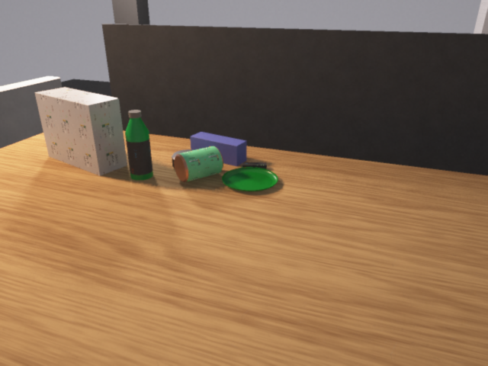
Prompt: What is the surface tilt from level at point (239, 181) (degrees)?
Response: 0

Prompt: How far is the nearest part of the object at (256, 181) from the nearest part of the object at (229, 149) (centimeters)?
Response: 3.6

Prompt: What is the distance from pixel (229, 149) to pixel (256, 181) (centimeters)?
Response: 14.8

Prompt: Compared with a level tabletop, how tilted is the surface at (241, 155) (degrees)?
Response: 90

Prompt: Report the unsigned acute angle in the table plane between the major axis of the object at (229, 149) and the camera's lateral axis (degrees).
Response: 31

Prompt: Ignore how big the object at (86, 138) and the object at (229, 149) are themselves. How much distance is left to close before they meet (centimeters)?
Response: 18.7

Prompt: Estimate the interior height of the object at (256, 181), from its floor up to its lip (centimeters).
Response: 0.9

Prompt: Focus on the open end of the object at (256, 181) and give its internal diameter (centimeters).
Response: 14.2

